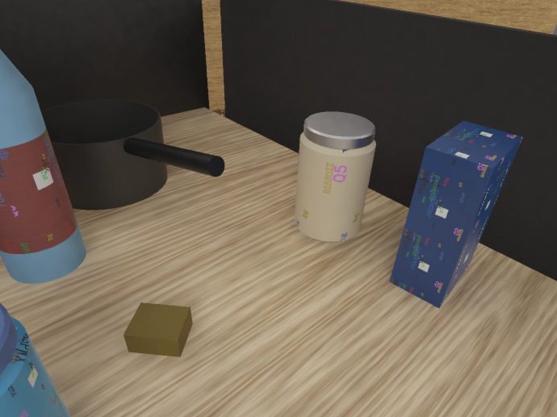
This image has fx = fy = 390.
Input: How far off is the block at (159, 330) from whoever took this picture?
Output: 13.2 inches.
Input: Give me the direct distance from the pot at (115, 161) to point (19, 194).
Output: 6.0 inches.
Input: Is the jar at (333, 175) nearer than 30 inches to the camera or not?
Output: Yes.
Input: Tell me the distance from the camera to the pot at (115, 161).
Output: 19.8 inches.
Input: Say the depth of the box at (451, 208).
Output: 13.5 inches.
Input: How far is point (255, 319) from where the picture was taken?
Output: 14.9 inches.
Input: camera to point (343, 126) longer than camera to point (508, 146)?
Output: Yes.
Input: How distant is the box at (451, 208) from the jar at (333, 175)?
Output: 5.2 inches.
